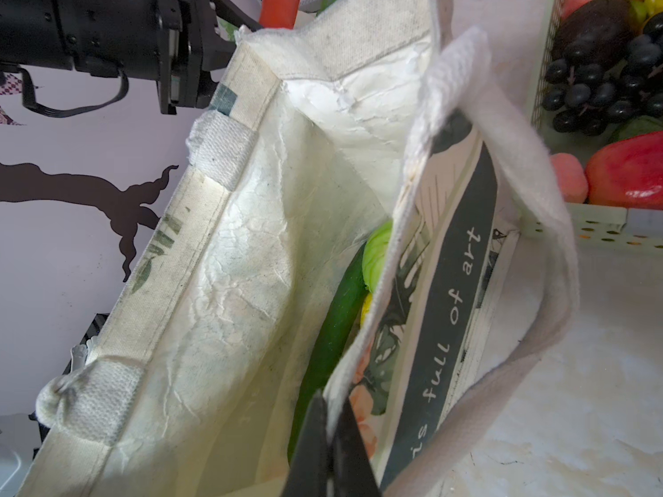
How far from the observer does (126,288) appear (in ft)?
0.595

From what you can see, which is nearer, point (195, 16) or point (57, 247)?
point (195, 16)

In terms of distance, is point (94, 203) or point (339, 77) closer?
point (339, 77)

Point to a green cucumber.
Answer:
[337,320]

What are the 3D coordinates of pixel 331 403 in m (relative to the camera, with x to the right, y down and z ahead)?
(0.000, 0.041, 0.084)

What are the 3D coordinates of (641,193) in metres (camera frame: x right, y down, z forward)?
(0.198, -0.033, 0.191)

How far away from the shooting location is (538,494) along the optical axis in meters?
0.226

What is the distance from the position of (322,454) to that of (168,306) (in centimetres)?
15.8

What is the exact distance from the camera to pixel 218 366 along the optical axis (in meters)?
0.204

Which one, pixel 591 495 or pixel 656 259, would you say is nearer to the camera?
pixel 591 495

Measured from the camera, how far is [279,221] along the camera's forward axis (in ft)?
0.690

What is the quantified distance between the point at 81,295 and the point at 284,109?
2.063 feet

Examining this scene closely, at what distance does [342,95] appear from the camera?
172mm

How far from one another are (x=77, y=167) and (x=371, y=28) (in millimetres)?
601

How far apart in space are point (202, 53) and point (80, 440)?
24.1 centimetres

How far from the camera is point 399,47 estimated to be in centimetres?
12.5

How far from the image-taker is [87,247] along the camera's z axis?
0.566 metres

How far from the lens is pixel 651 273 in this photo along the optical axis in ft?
0.765
